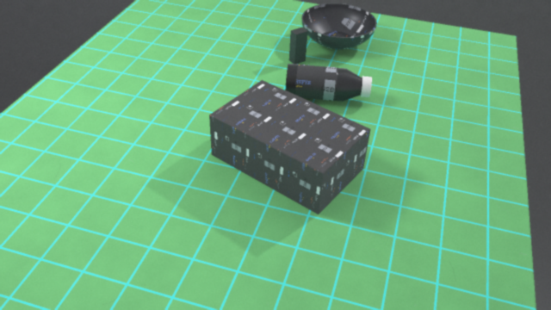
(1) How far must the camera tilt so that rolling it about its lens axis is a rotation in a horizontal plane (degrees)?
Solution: 50
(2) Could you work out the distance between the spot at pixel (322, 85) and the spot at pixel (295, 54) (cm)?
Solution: 11.9
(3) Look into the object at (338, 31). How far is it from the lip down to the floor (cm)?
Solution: 3.9
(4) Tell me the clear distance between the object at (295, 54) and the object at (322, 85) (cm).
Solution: 6.1
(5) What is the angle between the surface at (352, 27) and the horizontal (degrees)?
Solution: 38
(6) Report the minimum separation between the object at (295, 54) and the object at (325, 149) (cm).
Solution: 15.9
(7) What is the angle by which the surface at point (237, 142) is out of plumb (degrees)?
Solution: 0
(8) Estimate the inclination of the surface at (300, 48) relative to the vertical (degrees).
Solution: 0
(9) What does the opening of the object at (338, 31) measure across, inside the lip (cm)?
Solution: 12.4
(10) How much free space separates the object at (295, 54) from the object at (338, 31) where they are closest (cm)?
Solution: 2.1
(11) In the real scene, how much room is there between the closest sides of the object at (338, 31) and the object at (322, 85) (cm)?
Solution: 8.6
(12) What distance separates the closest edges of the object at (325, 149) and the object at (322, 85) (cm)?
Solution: 5.4
